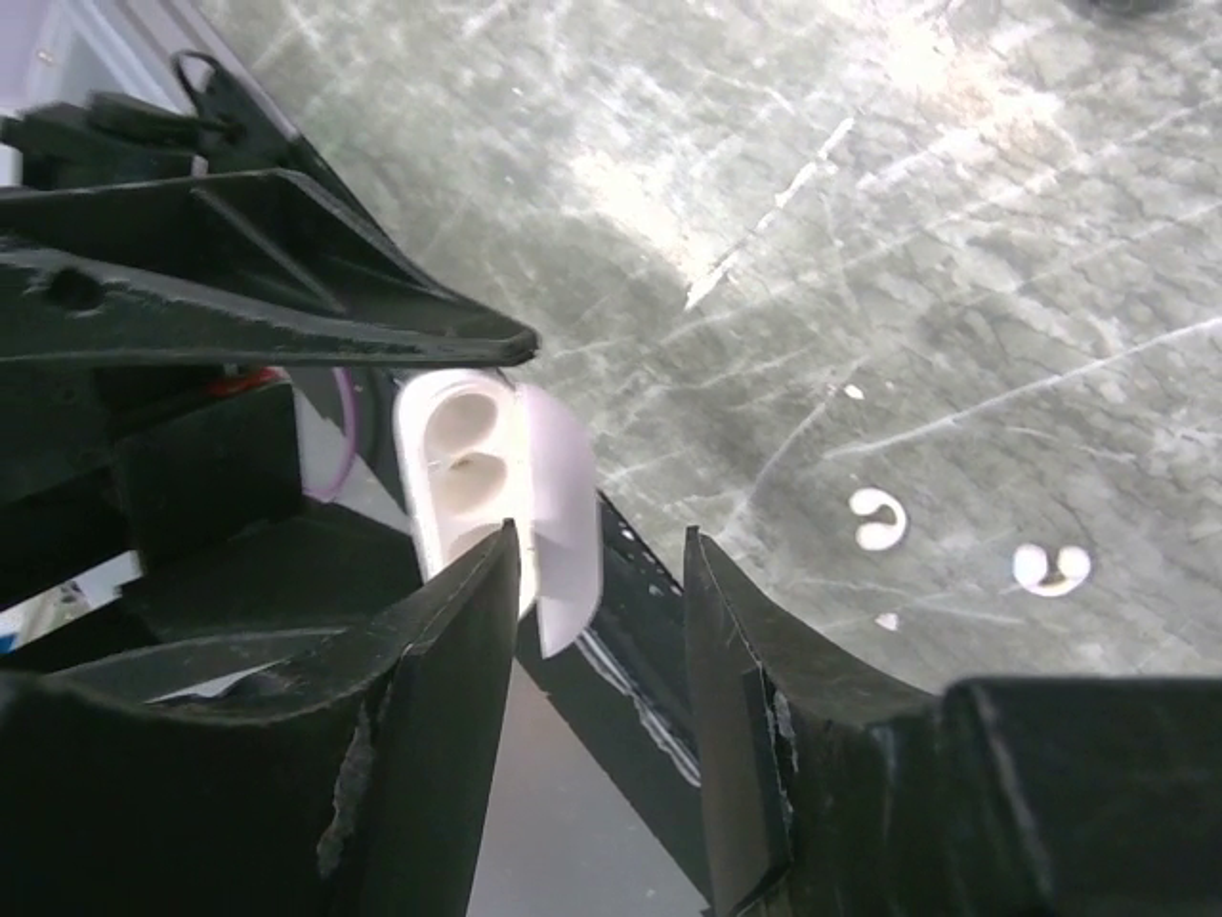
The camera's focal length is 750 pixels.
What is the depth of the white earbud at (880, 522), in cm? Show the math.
Actual span ≈ 2.9 cm
Edges: (873, 488), (886, 550)
Span in pixels = √((886 - 873)² + (550 - 488)²) = 63 px
Depth = focal length × actual span / span in pixels = 750 × 2.9 / 63 = 34.5 cm
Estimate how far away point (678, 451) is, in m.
0.38
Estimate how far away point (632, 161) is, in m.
0.37
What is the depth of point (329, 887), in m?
0.07
